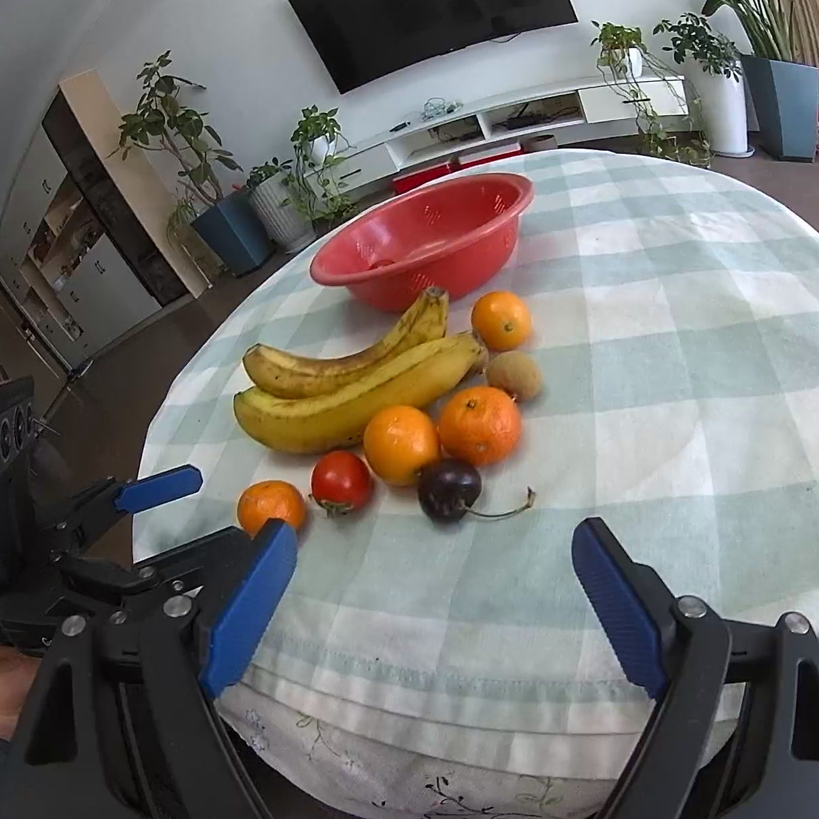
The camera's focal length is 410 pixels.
<question>If the orange near 481,418 stays put and the tomato near 339,475 is nudged so they separate, which way is the tomato near 339,475 nudged, right or left, as the camera sees it?</question>
<answer>Left</answer>
<question>Moving from the tomato near 339,475 to the small brown fruit near 515,373, does the horizontal pixel coordinate increase?</question>
<answer>Yes</answer>
